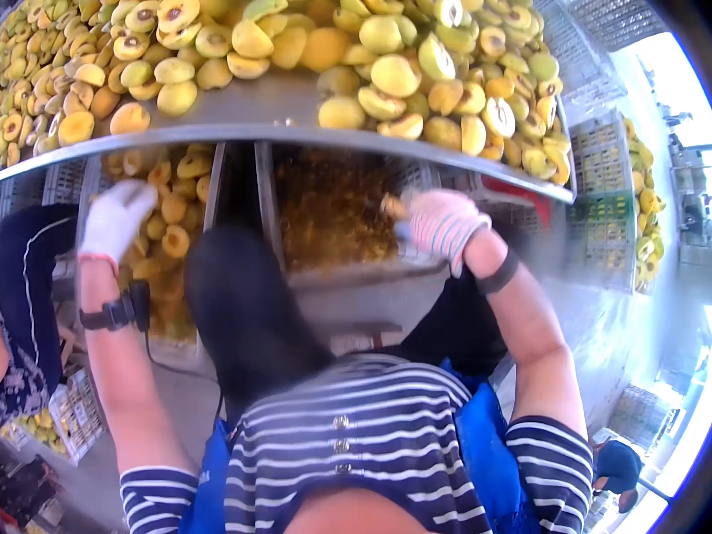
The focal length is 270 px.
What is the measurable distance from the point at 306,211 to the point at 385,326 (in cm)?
41.9

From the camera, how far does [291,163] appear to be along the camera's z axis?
2.358ft

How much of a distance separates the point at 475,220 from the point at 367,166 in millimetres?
514

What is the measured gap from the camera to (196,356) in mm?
486

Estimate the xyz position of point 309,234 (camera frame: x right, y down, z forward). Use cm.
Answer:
(-12.5, -8.7, 73.1)

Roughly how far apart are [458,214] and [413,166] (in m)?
0.338

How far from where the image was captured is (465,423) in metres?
0.204

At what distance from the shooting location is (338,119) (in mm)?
332

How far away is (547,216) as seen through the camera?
28.34 inches

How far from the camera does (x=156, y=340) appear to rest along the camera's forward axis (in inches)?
19.48

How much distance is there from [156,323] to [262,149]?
464 mm

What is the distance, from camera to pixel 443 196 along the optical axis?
1.087 feet

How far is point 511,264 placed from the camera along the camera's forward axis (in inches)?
11.80

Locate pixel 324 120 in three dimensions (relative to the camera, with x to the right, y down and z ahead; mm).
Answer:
(-40, -206, 344)

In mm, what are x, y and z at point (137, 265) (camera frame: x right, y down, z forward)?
(-435, -2, 419)

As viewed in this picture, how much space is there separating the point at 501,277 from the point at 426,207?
129 mm

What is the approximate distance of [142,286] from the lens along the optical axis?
0.280 meters
